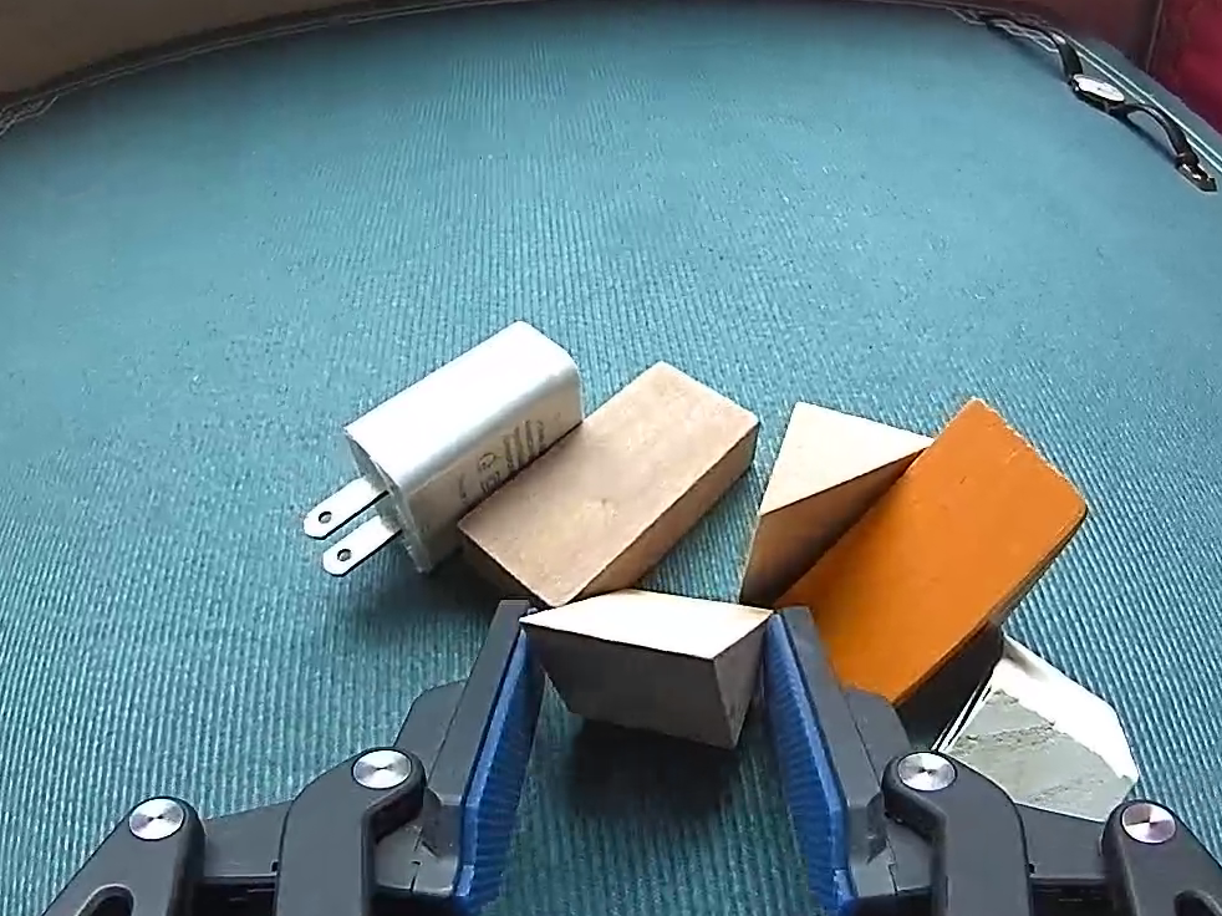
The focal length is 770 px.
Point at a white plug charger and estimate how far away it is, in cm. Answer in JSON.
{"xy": [457, 432], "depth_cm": 13.2}
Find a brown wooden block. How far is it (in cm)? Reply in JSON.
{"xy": [616, 494], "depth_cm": 14.3}
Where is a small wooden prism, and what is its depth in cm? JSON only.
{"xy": [657, 662], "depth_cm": 10.6}
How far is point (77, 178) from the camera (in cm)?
25.5
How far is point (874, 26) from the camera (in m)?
0.366
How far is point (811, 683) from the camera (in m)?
0.099
